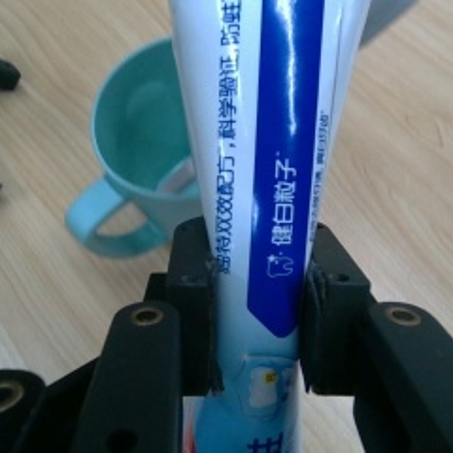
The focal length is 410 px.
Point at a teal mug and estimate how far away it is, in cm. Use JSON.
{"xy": [138, 134], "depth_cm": 22.1}
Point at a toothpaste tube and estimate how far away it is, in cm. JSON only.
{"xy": [265, 51], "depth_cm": 6.8}
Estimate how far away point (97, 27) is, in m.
0.336
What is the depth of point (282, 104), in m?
0.071
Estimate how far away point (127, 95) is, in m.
0.202
